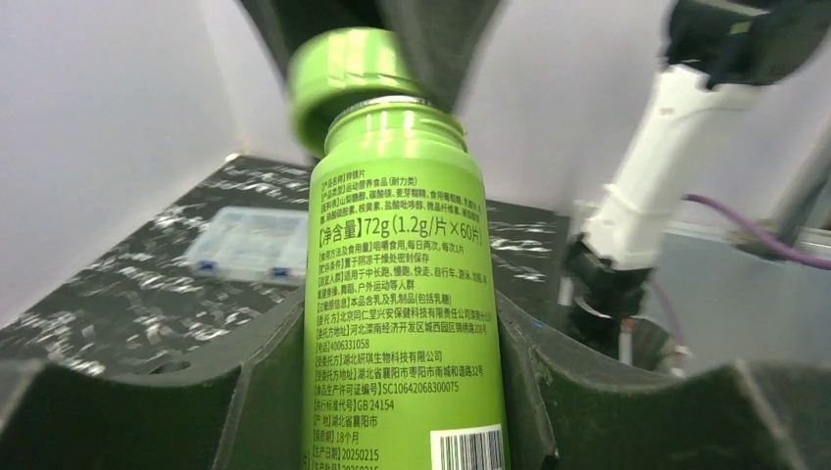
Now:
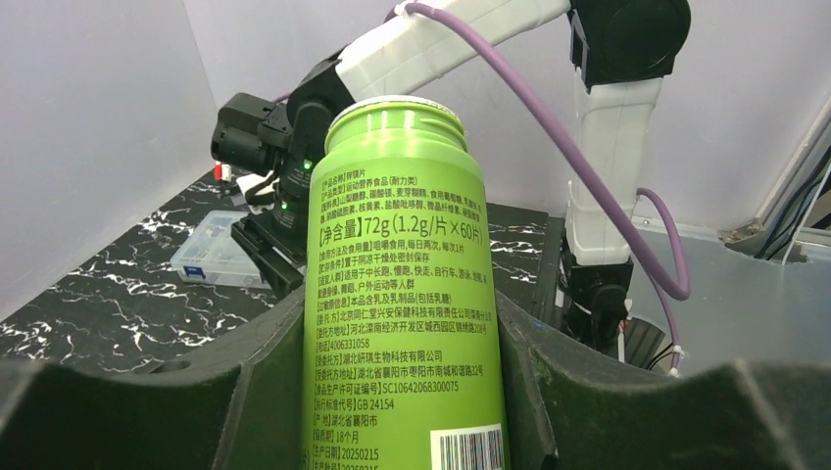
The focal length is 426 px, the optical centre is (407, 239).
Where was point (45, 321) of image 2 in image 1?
[64, 313]
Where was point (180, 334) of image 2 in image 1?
[194, 327]
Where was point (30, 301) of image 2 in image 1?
[48, 294]
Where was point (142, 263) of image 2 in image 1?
[158, 257]
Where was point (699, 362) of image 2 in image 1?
[699, 363]
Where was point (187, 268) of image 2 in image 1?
[202, 262]
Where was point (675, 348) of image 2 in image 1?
[679, 348]
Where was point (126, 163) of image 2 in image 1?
[141, 159]
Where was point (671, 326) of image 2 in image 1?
[675, 326]
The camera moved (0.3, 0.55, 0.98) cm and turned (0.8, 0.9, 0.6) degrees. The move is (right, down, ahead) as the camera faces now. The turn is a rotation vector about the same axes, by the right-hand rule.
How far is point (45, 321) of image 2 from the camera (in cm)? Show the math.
In image 1: (64, 313)
Lens distortion: small
Without the rotation = (64, 313) rotated by (-0.8, -0.9, -0.6) degrees = (53, 324)
Shift in x = 53 − 45 = 8 px, too small to triangulate
Depth ≈ 59.3 cm
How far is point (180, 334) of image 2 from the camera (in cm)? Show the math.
In image 1: (194, 327)
Lens distortion: small
Without the rotation = (194, 327) rotated by (-0.8, -0.9, -0.6) degrees = (186, 336)
Shift in x = 186 − 180 = 6 px, too small to triangulate
Depth ≈ 56.9 cm
